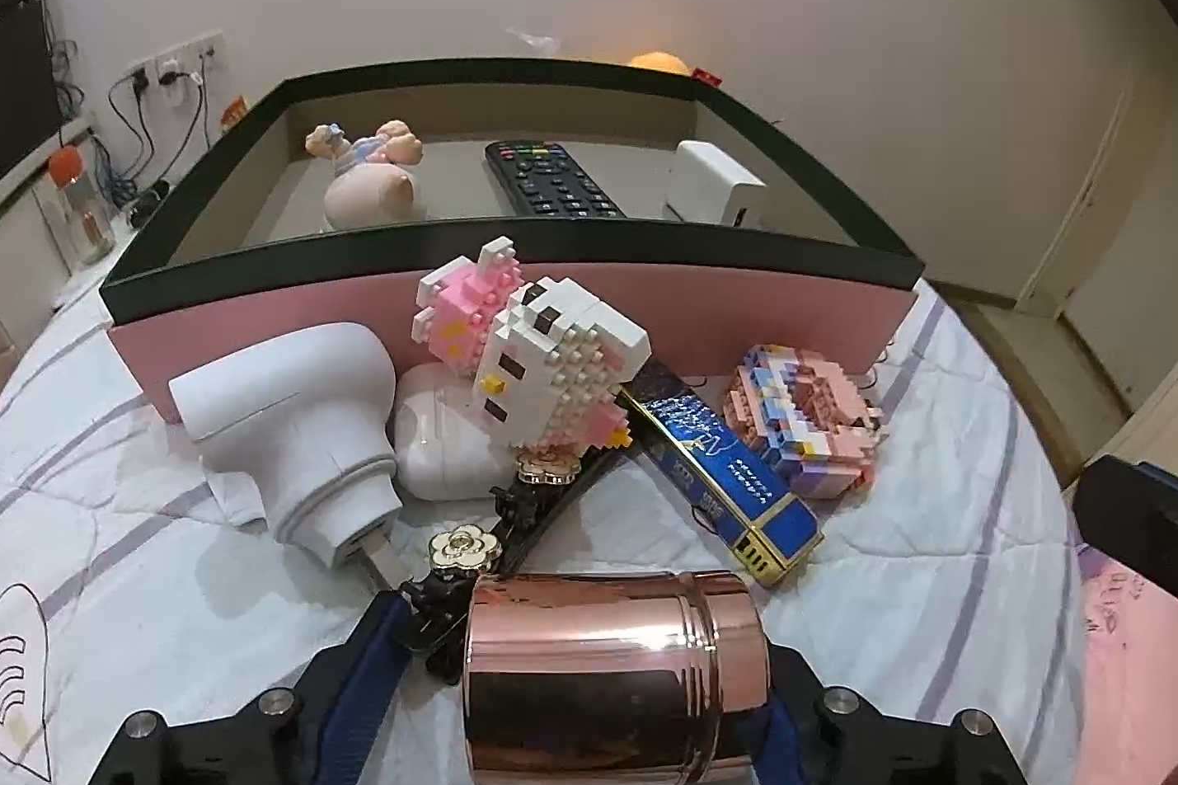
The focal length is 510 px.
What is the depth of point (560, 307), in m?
0.10
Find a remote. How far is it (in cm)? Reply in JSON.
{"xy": [553, 183], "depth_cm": 20.8}
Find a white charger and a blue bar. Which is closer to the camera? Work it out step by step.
White charger: pixel (717, 183), depth ≈ 19.5 cm
Blue bar: pixel (721, 475), depth ≈ 13.5 cm
Compare the depths: 13.5 < 19.5
Closer: blue bar
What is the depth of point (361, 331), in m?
0.11
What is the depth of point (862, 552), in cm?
13.7
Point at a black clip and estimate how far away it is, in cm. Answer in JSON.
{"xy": [446, 599], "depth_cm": 10.9}
